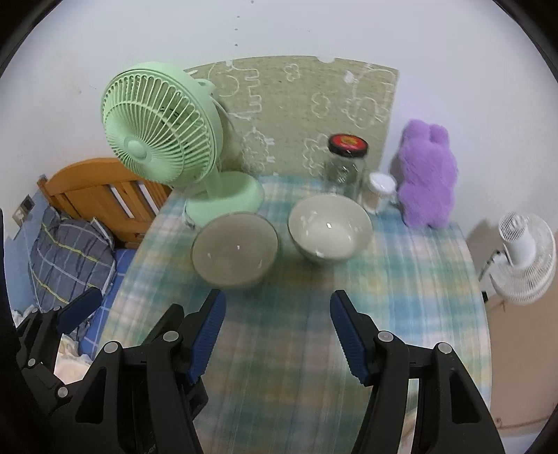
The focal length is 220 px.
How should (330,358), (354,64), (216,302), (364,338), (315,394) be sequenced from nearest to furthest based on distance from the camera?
(364,338), (216,302), (315,394), (330,358), (354,64)

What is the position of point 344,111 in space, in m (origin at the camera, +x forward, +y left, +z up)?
(0.359, -0.132, 0.252)

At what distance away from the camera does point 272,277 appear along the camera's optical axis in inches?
13.34

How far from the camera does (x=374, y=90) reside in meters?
0.307

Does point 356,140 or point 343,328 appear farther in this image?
point 356,140

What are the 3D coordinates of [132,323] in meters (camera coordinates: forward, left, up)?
(0.288, 0.252, -0.146)

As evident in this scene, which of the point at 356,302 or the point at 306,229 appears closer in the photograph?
the point at 356,302

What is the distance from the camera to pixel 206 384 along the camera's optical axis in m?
0.235

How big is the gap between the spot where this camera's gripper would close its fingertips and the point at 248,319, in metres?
0.191

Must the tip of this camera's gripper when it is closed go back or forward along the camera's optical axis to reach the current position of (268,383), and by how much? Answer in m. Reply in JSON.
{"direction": "forward", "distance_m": 0.108}

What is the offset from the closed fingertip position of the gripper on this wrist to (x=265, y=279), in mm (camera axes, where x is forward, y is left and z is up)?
(207, 21, -28)

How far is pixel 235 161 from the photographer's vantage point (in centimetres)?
49.2

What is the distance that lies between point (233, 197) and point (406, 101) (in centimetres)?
41.3

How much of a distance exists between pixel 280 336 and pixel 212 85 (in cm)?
42.8

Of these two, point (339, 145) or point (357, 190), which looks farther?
point (357, 190)

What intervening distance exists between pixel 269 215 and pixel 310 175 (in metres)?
0.161

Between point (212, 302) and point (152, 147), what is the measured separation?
229 mm

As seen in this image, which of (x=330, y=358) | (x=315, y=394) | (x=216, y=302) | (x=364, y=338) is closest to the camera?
(x=364, y=338)

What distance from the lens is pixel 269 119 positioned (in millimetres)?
398

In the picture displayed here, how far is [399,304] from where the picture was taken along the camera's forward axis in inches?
11.45

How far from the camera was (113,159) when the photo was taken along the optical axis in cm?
47.9

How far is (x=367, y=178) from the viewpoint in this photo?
1.244 feet

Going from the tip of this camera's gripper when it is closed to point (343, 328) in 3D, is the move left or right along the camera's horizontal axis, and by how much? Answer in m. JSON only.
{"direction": "right", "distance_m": 0.031}

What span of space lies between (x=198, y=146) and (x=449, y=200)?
0.447 meters

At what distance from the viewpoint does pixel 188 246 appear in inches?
15.20

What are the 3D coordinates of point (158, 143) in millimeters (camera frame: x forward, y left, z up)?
(217, 147, 118)

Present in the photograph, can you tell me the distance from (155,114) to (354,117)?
0.360 meters
